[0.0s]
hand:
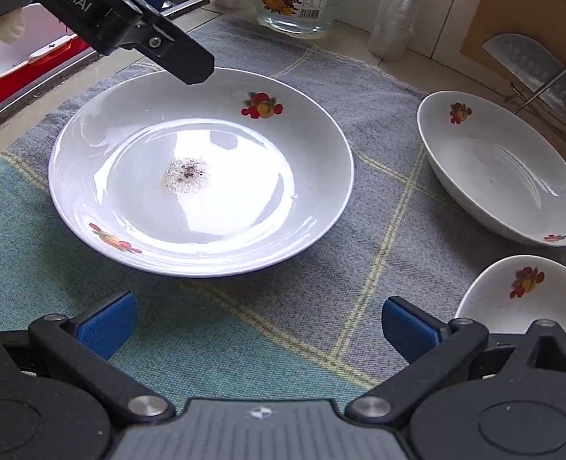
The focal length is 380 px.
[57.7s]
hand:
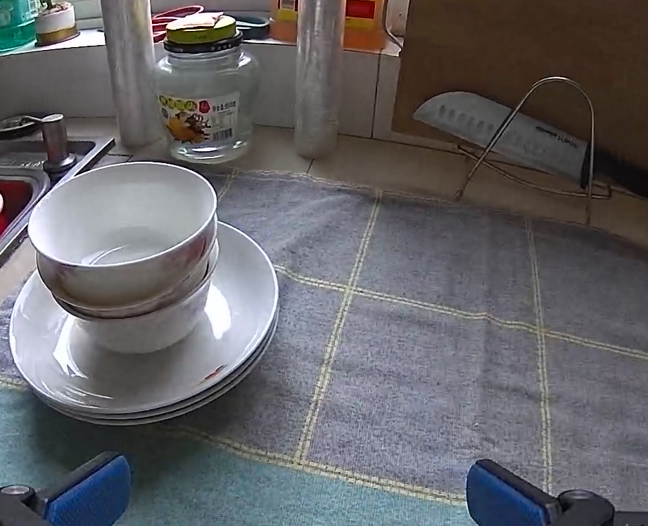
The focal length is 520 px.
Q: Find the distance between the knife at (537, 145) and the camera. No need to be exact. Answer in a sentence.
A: The knife at (537, 145) sits about 19 inches away.
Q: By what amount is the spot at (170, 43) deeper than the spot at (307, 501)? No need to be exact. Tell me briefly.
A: 9 inches behind.
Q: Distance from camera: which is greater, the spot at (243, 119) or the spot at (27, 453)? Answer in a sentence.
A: That would be the spot at (243, 119).
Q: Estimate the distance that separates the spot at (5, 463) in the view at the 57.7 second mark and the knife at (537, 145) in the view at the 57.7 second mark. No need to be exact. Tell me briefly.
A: Somewhere around 21 inches.
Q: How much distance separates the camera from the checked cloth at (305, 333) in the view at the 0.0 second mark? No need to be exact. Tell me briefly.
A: Close to 8 inches.
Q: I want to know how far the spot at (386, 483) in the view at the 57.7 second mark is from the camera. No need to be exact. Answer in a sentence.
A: The spot at (386, 483) in the view at the 57.7 second mark sits about 11 inches away.
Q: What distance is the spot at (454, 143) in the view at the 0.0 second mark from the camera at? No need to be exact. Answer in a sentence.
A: I'd say 13 inches.
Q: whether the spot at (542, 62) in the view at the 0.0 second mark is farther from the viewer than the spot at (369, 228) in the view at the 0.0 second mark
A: Yep
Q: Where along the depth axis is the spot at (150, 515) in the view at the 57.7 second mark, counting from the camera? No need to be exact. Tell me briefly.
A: Roughly 10 inches.
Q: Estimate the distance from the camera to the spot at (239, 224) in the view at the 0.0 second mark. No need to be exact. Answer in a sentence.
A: The camera is 9 inches from the spot at (239, 224) in the view at the 0.0 second mark.
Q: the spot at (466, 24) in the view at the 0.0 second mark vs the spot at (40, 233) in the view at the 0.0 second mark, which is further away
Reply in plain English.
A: Looks like the spot at (466, 24) in the view at the 0.0 second mark.
